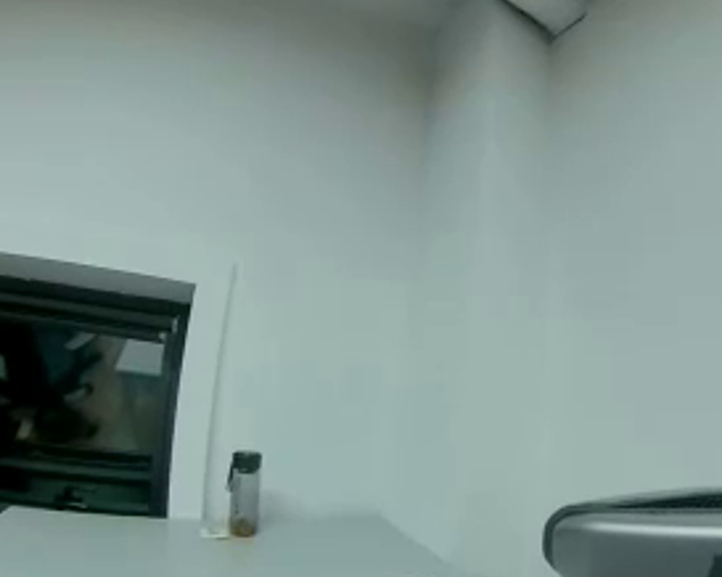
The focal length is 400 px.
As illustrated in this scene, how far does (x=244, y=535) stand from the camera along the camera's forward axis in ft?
2.595

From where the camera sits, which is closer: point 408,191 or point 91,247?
point 91,247

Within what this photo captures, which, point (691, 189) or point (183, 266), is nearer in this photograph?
point (691, 189)

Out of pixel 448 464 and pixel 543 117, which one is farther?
pixel 543 117

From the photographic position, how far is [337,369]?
112.3cm

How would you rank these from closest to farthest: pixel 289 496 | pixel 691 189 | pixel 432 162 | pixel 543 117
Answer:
pixel 691 189
pixel 289 496
pixel 543 117
pixel 432 162

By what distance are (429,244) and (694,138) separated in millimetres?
729

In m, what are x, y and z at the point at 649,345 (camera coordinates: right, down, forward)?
(0.561, 0.086, 0.659)

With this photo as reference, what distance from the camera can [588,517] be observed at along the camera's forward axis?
0.324ft

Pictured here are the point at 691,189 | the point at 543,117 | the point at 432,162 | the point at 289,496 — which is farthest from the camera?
the point at 432,162

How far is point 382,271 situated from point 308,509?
73.5 cm

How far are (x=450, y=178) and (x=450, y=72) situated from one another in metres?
0.493

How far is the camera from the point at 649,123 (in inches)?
31.42

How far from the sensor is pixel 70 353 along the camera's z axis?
45.54 inches

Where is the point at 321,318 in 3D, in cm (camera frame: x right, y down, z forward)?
(-11.3, 8.4, 114.9)

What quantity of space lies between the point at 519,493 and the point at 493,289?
1.612 feet

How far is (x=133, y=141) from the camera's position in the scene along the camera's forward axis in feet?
3.570

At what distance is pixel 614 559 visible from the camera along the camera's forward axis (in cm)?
8.5

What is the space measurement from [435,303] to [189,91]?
0.962m

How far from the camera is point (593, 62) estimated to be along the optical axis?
1.028m

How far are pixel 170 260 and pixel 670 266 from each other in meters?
1.156

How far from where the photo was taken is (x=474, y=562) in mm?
711

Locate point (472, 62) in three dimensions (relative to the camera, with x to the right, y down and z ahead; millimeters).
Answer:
(334, -752, 1256)
